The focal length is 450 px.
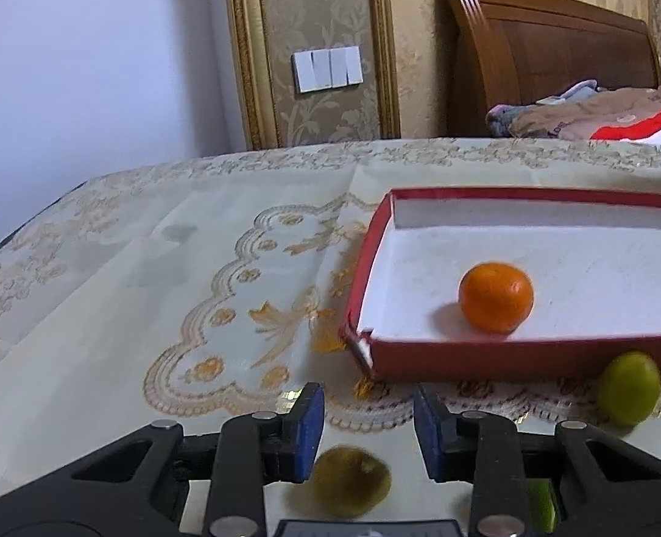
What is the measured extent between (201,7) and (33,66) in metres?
0.37

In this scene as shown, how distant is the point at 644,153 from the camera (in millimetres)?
537

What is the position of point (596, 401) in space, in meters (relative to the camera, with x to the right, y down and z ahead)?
(0.125, 0.063, 0.183)

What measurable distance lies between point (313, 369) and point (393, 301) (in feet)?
0.25

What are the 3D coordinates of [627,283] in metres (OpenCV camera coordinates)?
(0.207, 0.009, 0.271)

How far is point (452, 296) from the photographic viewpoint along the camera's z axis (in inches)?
11.30

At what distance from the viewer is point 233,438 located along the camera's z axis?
90mm

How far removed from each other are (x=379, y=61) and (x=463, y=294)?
0.93 metres

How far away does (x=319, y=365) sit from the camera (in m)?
0.24

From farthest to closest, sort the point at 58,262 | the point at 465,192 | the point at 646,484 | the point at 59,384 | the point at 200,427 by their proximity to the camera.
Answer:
the point at 58,262
the point at 465,192
the point at 59,384
the point at 200,427
the point at 646,484

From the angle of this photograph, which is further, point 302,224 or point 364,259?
point 302,224

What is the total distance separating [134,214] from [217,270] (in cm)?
21.6

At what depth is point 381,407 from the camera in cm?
21.5

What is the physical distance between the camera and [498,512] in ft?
0.20

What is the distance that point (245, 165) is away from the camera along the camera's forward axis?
0.62m

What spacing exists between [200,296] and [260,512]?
27.6 centimetres

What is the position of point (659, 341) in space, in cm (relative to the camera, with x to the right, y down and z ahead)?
(16.0, 3.5, 17.9)

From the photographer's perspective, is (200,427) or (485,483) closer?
(485,483)

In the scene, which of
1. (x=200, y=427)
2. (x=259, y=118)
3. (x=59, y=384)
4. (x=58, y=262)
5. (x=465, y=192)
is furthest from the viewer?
(x=259, y=118)

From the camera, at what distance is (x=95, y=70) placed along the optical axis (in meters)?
0.75

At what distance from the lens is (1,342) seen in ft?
0.99

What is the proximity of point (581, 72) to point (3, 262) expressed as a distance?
5.949 feet

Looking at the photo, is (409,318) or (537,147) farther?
(537,147)
